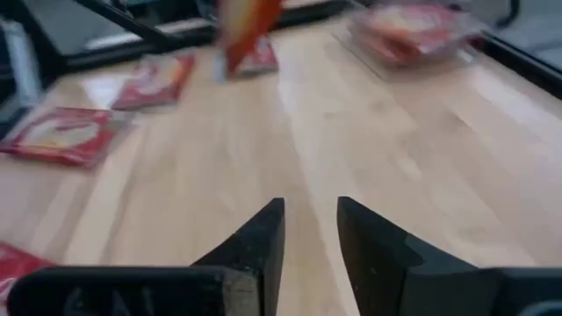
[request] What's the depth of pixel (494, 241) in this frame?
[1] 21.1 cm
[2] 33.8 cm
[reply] [1]
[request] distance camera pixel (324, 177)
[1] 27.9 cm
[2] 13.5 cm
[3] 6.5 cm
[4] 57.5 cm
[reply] [1]
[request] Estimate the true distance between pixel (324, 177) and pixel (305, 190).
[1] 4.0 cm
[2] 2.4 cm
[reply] [2]
